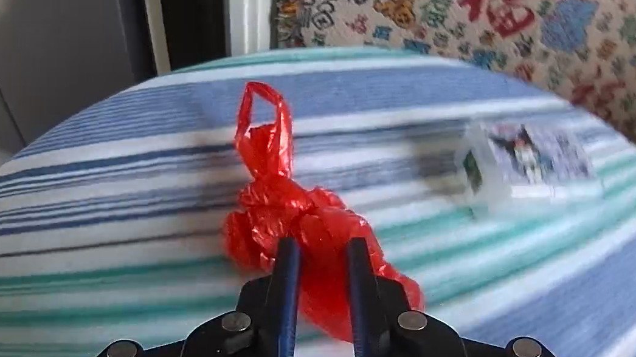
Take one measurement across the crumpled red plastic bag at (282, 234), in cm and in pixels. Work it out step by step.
Physical size ≈ 5.1 cm
Opposite edges: (238, 266), (337, 195)
Apparent size = √((337 - 238)² + (266 - 195)²) = 122 px
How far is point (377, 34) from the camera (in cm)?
50.0
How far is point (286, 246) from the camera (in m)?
0.111
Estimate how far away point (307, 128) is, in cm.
22.8
